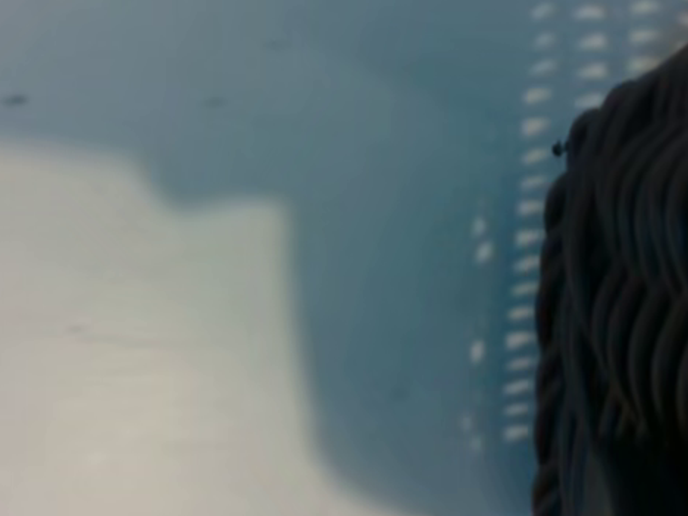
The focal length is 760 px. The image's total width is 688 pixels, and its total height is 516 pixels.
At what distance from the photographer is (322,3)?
15.4 centimetres

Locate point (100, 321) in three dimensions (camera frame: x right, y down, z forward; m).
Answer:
(-0.052, 0.014, 0.164)

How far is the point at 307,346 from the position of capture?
181mm

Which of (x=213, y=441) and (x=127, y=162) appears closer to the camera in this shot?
(x=127, y=162)

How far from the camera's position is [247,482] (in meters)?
0.189

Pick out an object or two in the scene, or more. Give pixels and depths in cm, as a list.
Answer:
- pale table [62, 402]: 16.8 cm

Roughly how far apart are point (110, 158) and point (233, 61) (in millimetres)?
31

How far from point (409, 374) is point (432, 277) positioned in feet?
0.087

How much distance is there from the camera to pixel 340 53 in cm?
15.9

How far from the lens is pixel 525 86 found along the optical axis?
0.572ft

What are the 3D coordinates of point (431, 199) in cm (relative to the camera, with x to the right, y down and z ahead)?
(2.0, -1.4, 17.7)

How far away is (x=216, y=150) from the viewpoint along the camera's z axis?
159 mm

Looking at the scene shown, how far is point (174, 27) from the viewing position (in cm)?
14.8

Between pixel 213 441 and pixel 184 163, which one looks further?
pixel 213 441

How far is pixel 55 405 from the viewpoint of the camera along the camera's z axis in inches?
6.61

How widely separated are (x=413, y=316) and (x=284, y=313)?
33 mm
